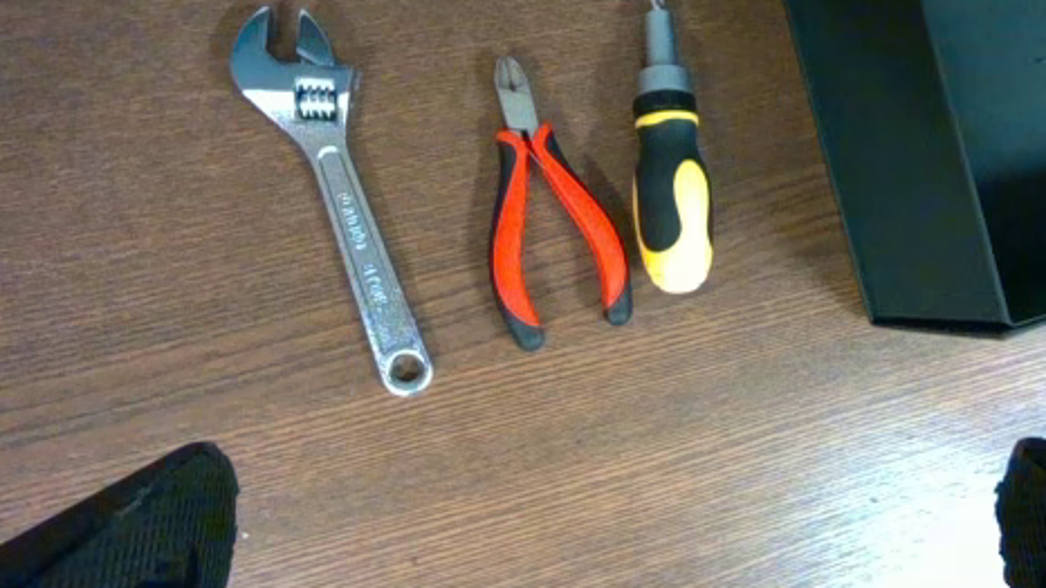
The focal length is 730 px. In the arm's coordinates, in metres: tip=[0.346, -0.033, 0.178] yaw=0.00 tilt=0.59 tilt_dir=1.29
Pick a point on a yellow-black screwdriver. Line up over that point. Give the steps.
Yellow-black screwdriver: at (670, 182)
Where the gripper would land: (541, 365)
Error right in the picture: about 0.044 m
Error up in the picture: about 0.069 m
Picture right, in the arm's axes = (cos(yaw), sin(yaw)) = (cos(0.00), sin(0.00)) = (1.000, 0.000)
Picture up, in the arm's axes = (-sin(yaw), cos(yaw)) = (0.000, 1.000)
Move = error right * picture right + error up * picture up = 0.044 * (1.000, 0.000) + 0.069 * (0.000, 1.000) = (0.044, 0.069) m
Goal = tip + move = (0.346, -0.033) + (0.044, 0.069) = (0.390, 0.036) m
Length of the move = sqrt(0.044^2 + 0.069^2) = 0.082 m
Lined up before moving (within 0.02 m)? 0.082 >= 0.02, so no
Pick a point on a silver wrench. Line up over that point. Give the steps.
Silver wrench: at (301, 90)
Where the gripper would land: (541, 365)
Error right in the picture: about -0.089 m
Error up in the picture: about 0.099 m
Picture right, in the arm's axes = (cos(yaw), sin(yaw)) = (cos(0.00), sin(0.00)) = (1.000, 0.000)
Picture up, in the arm's axes = (-sin(yaw), cos(yaw)) = (0.000, 1.000)
Move = error right * picture right + error up * picture up = -0.089 * (1.000, 0.000) + 0.099 * (0.000, 1.000) = (-0.089, 0.099) m
Goal = tip + move = (0.346, -0.033) + (-0.089, 0.099) = (0.257, 0.066) m
Length of the move = sqrt((-0.089)^2 + 0.099^2) = 0.133 m
Lined up before moving (within 0.02 m)? 0.133 >= 0.02, so no
